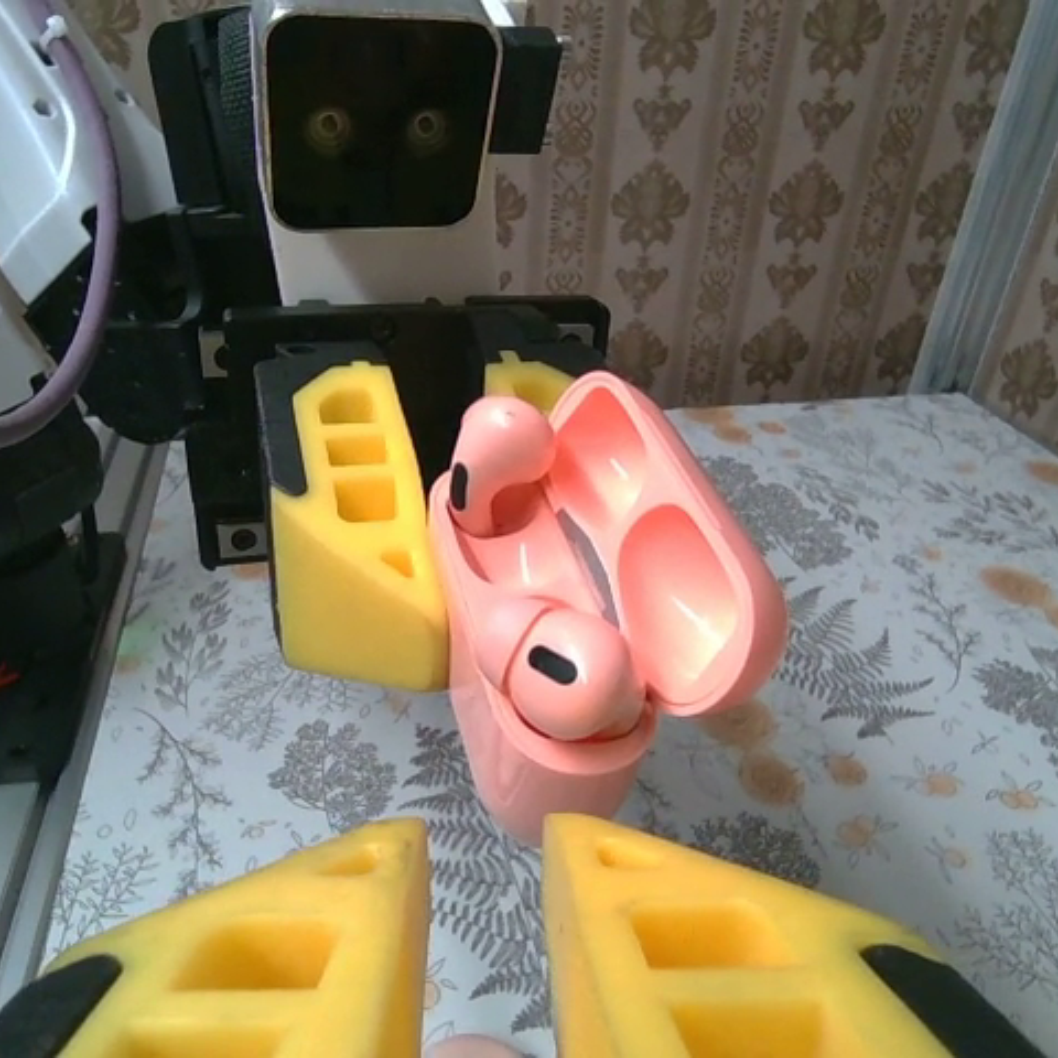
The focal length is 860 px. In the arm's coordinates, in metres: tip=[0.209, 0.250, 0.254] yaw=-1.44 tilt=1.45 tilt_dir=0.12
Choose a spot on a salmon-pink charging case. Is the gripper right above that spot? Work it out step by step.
Salmon-pink charging case: pixel (558, 739)
Spot straight below the gripper: below the picture
Gap right in the picture ≈ 0.010 m
Gap up in the picture ≈ 0.019 m
Picture right, in the arm's axes = (cos(yaw), sin(yaw)) = (cos(-1.44), sin(-1.44)) = (0.130, -0.991)
Picture up, in the arm's axes = (-sin(yaw), cos(yaw)) = (0.991, 0.130)
Move = gap right * picture right + gap up * picture up = 0.010 * (0.130, -0.991) + 0.019 * (0.991, 0.130) = (0.020, -0.007) m
Target = tip + move = (0.209, 0.250) + (0.020, -0.007) = (0.229, 0.243) m
Length of the move = sqrt(0.020^2 + (-0.007)^2) = 0.021 m
Lined up (within 0.02 m)? 0.021 >= 0.02, so no
